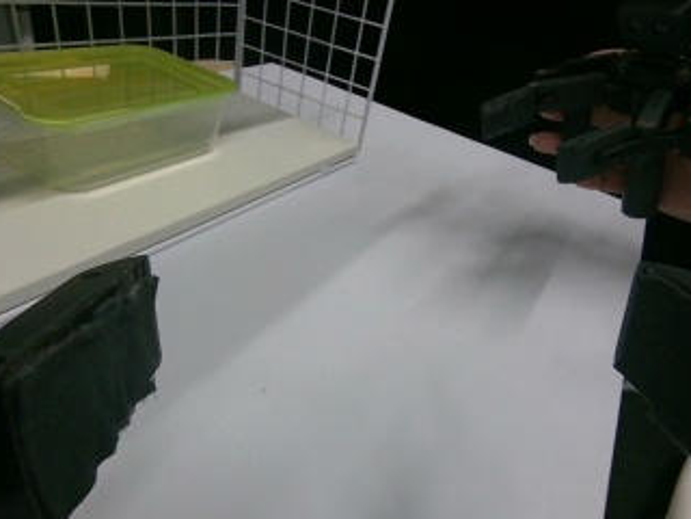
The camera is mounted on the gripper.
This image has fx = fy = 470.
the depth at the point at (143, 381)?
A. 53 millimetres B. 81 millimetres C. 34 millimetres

B.

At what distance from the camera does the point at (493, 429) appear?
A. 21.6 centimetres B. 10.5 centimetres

A.

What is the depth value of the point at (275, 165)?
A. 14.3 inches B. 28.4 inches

A.

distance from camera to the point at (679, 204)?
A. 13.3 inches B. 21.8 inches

A.

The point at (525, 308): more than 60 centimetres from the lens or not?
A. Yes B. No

B.

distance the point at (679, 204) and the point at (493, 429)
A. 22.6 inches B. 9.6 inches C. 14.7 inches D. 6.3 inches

B.

